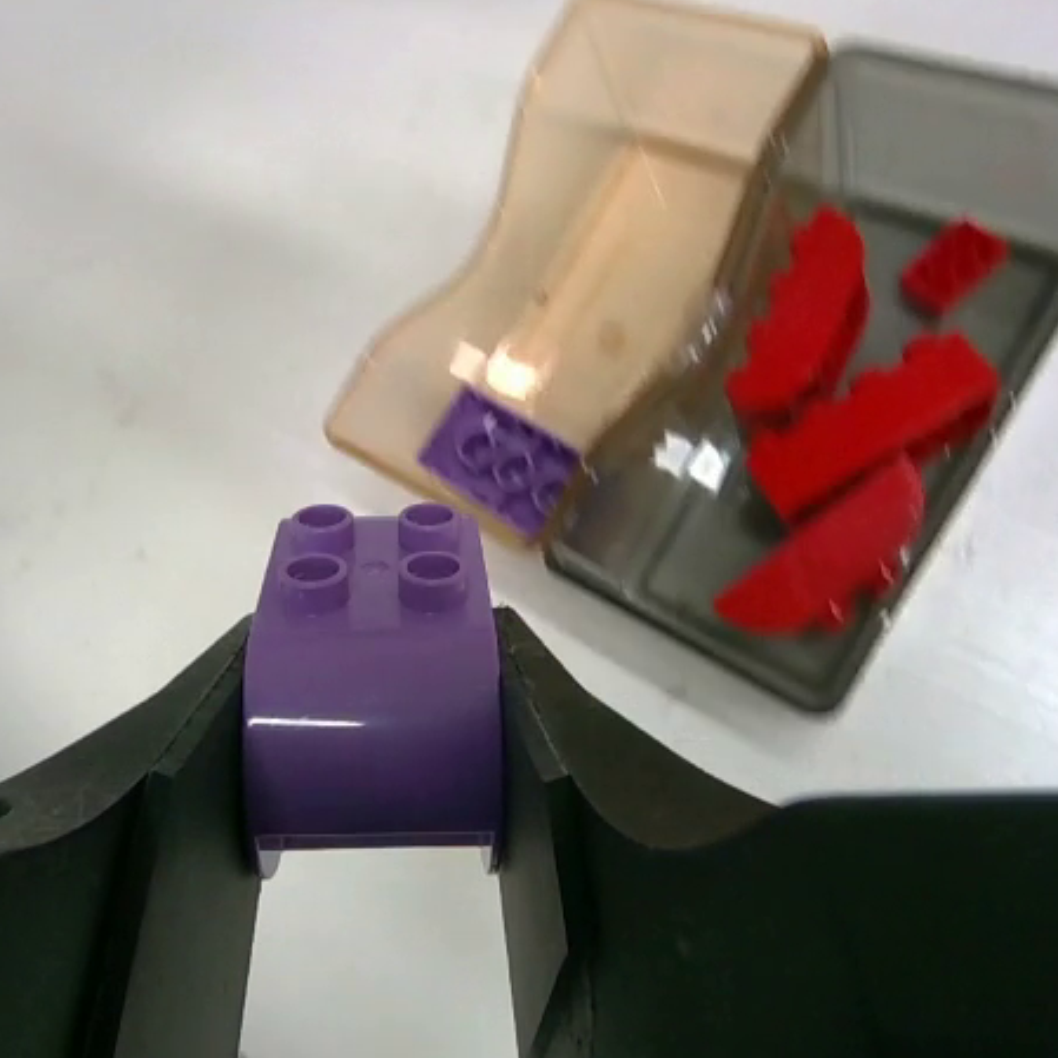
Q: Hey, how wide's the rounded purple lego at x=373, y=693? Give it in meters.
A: 0.031 m
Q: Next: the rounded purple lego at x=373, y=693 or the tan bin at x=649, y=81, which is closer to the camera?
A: the rounded purple lego
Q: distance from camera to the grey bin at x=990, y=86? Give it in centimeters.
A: 22.3 cm
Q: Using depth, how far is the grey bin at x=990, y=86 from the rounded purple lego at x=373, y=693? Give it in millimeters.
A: 221 mm
